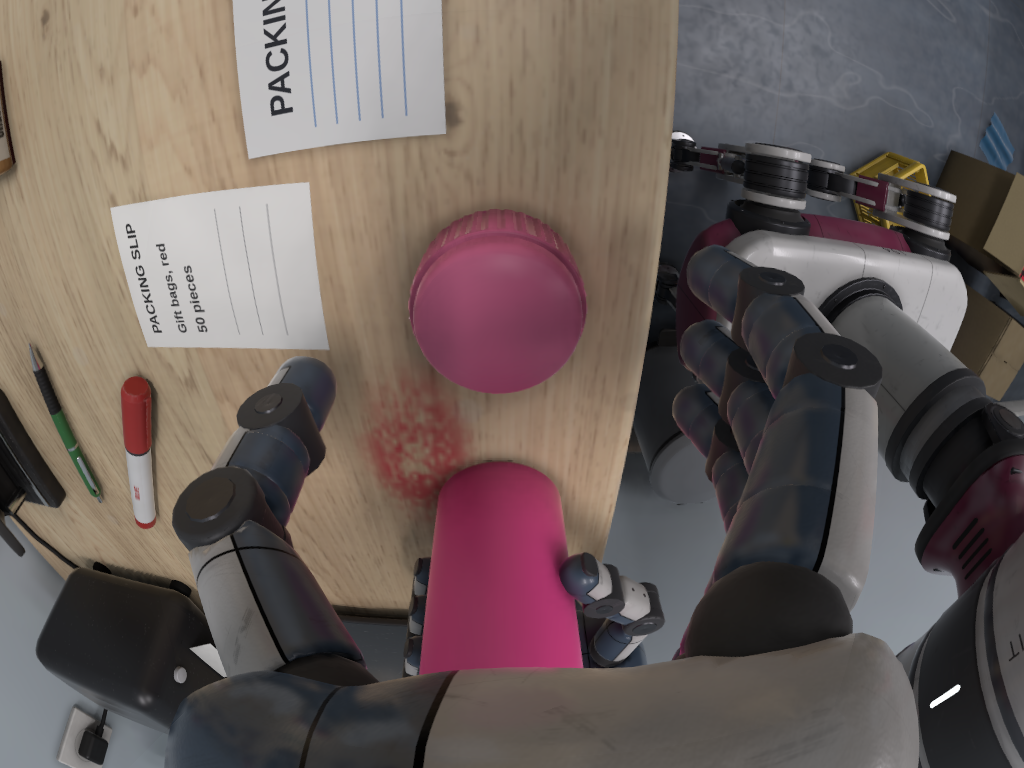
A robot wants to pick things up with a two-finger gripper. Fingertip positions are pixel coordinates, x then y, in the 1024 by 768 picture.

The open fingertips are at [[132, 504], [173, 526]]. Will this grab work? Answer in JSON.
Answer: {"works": false, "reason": "off_balance"}

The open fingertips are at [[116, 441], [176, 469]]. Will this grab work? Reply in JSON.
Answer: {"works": true}

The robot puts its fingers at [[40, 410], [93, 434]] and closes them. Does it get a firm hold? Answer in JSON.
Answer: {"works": true}

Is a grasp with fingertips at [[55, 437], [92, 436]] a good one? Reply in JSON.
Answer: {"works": true}

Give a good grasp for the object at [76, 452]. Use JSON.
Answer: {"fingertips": [[54, 438], [91, 429]]}

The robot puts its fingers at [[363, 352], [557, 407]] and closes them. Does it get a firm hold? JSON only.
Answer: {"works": false, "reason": "slips"}

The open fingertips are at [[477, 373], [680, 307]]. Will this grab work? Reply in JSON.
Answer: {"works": false, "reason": "slips"}

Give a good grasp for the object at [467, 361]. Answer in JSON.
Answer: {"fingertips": [[386, 291], [609, 289]]}

